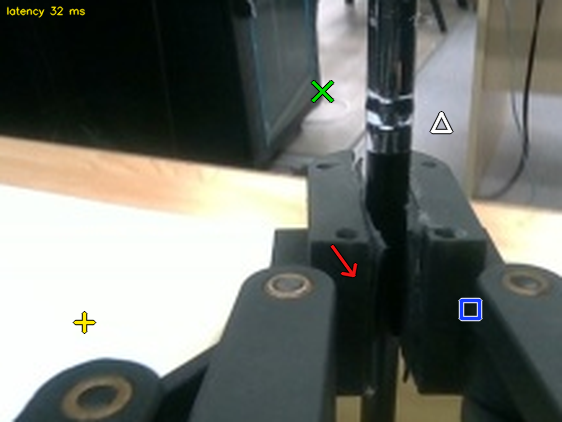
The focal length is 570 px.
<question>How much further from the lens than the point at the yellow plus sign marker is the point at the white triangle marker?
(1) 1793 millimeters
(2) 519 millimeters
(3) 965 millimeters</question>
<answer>(1) 1793 millimeters</answer>
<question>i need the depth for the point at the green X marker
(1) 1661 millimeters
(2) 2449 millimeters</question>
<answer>(2) 2449 millimeters</answer>
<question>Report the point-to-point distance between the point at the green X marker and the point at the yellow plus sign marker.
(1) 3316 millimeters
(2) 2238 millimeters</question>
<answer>(2) 2238 millimeters</answer>
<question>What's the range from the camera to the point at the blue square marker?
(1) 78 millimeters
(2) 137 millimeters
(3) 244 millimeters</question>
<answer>(1) 78 millimeters</answer>
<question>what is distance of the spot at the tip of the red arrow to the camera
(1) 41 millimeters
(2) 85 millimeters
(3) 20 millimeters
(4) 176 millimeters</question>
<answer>(2) 85 millimeters</answer>
